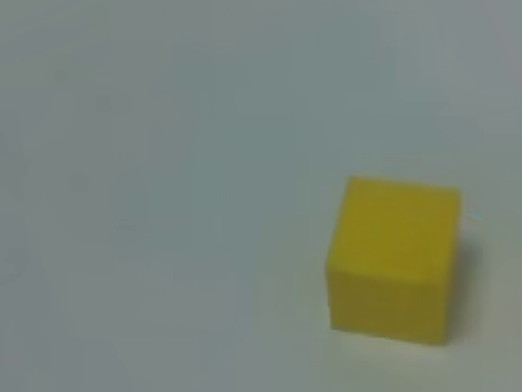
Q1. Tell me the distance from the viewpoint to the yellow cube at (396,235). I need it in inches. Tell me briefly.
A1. Along the camera's viewing axis, the yellow cube at (396,235) is 15.4 in out.

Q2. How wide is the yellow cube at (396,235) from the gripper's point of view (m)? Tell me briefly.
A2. Width-wise, the yellow cube at (396,235) comes in at 0.039 m.

